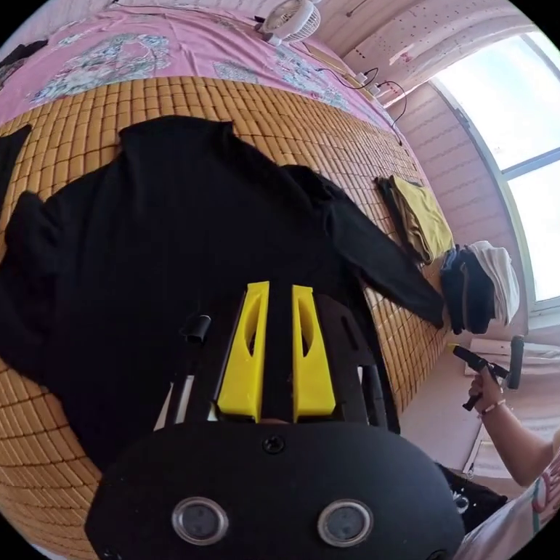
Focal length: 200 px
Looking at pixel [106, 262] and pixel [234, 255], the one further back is pixel [234, 255].
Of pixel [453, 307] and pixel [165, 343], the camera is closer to pixel [165, 343].
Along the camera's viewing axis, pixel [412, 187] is 49.6 cm out.
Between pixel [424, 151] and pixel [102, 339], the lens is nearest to pixel [102, 339].
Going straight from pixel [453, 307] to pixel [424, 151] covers 127.6 cm.
